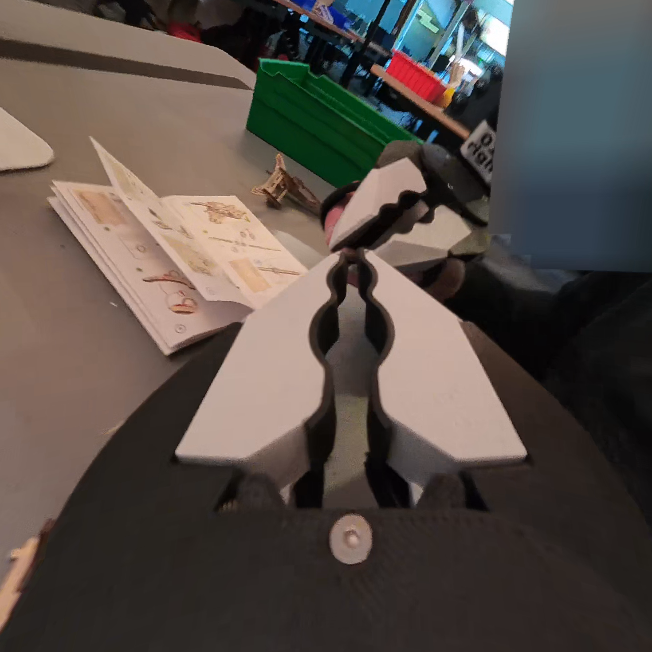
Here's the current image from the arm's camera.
Q1. Compare the green bin at (319, 123) with the partly built wooden model at (278, 185): which one is closer to the camera?
A1. The partly built wooden model, by the look of it.

Q2. Any idea how far the green bin at (319, 123) is from the open instruction booklet at (172, 247)? A rough figure will do.
A2. Around 0.38 m, point to point.

Q3. Estimate depth: the open instruction booklet at (172, 247). A rough figure will do.
A3. Somewhere near 0.24 m.

